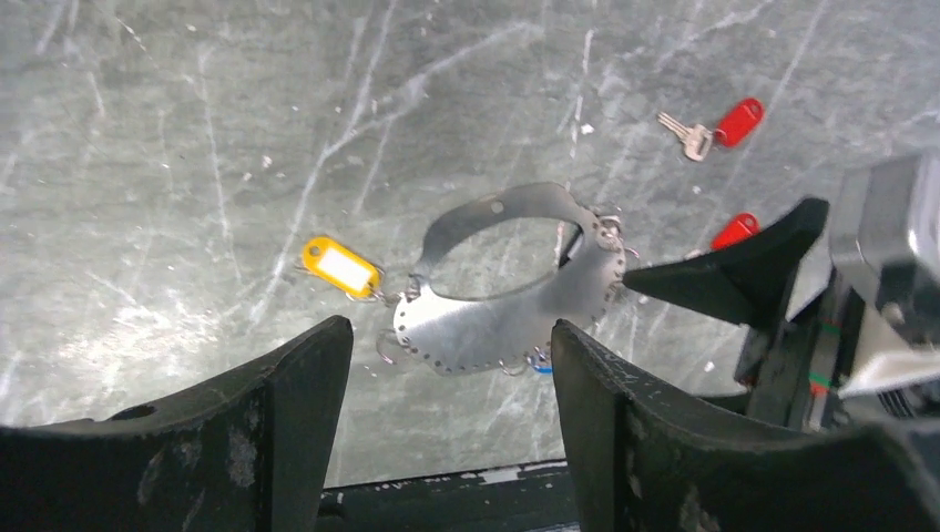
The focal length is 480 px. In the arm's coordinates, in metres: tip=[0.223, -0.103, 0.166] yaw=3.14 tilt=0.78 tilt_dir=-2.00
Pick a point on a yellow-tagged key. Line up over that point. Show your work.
Yellow-tagged key: at (330, 261)
Where the gripper would land: (362, 250)
Error right in the image: about -0.019 m
Error up in the image: about -0.005 m
Image right, in the arm's axes = (cos(yaw), sin(yaw)) = (cos(3.14), sin(3.14)) = (-1.000, 0.002)
Image up, in the arm's axes = (-sin(yaw), cos(yaw)) = (-0.002, -1.000)
Move = error right * image right + error up * image up = -0.019 * (-1.000, 0.002) + (-0.005) * (-0.002, -1.000) = (0.019, 0.005) m
New position = tip + move = (0.223, -0.103) + (0.019, 0.005) = (0.242, -0.098) m
Distance to move = sqrt(0.019^2 + 0.005^2) = 0.01965 m
Already lined up (within 0.02 m)? 0.01965 < 0.02, so yes
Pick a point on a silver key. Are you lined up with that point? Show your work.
Silver key: at (693, 135)
Where the gripper would land: (362, 250)
Error right in the image: about 0.247 m
Error up in the image: about 0.076 m
Image right, in the arm's axes = (cos(yaw), sin(yaw)) = (cos(3.14), sin(3.14)) = (-1.000, 0.002)
Image up, in the arm's axes = (-sin(yaw), cos(yaw)) = (-0.002, -1.000)
Move = error right * image right + error up * image up = 0.247 * (-1.000, 0.002) + 0.076 * (-0.002, -1.000) = (-0.247, -0.076) m
New position = tip + move = (0.223, -0.103) + (-0.247, -0.076) = (-0.024, -0.179) m
Distance to move = sqrt((-0.247)^2 + (-0.076)^2) = 0.258 m
Lined up (within 0.02 m)? 0.258 >= 0.02, so no
